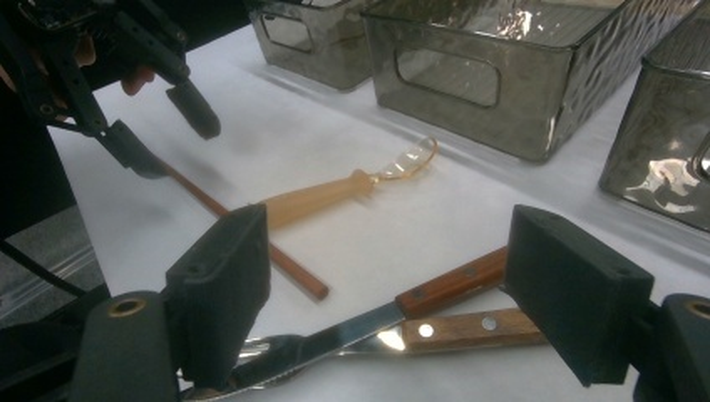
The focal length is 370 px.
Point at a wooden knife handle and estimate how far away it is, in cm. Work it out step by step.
Pixel: (476, 277)
Edges: (450, 272), (462, 298)
Apparent size = √((462 − 450)² + (298 − 272)²) = 29 px
Physical size ≈ 1.3 cm
Depth = focal length × physical size / apparent size = 370 × 1.3 / 29 = 16.6 cm
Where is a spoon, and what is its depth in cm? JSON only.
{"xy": [303, 201], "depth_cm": 23.4}
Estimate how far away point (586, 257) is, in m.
0.070
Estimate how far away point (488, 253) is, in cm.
17.9
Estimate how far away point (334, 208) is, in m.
0.237
